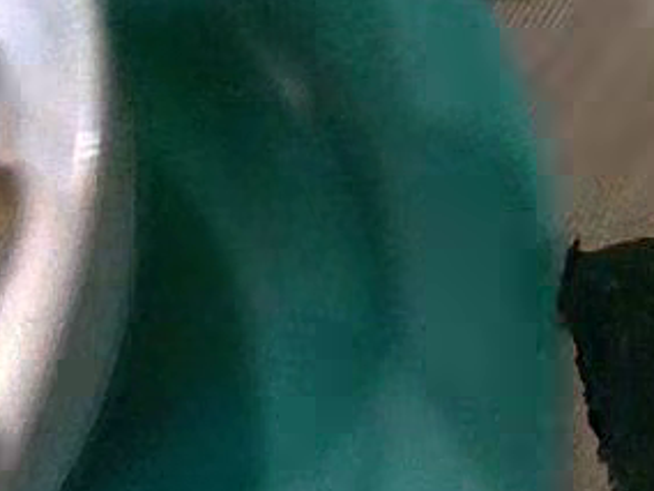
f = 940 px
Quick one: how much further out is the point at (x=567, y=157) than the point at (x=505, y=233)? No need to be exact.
Behind the point at (x=505, y=233), at a greater camera distance, sits the point at (x=567, y=157), by 3 cm.

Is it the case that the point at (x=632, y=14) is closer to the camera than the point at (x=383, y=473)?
no

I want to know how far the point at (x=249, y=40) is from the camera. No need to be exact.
In this image, the depth of the point at (x=249, y=40) is roughly 16 cm.

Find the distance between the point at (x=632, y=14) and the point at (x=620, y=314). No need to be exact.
distance from the point at (x=632, y=14) to the point at (x=620, y=314) is roughly 8 cm

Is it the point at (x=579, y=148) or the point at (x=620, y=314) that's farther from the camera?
Between the point at (x=579, y=148) and the point at (x=620, y=314), the one lying at greater depth is the point at (x=579, y=148).

